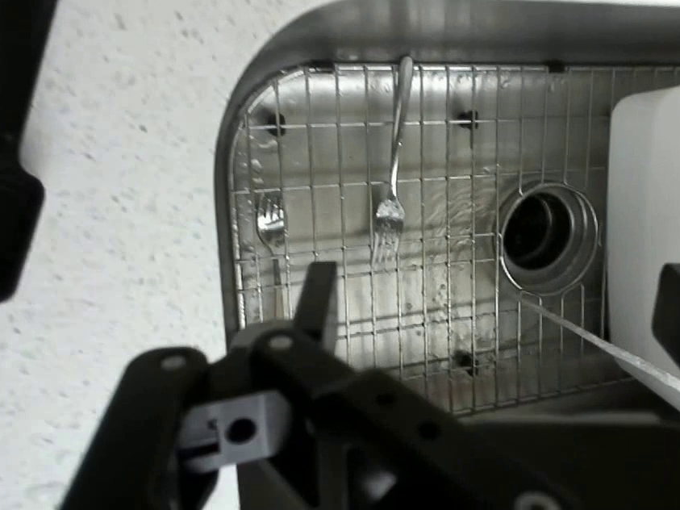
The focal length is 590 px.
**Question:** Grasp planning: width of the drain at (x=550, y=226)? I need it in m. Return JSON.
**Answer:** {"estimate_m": 0.110}

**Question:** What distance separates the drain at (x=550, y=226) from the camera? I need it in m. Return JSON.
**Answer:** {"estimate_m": 0.661}

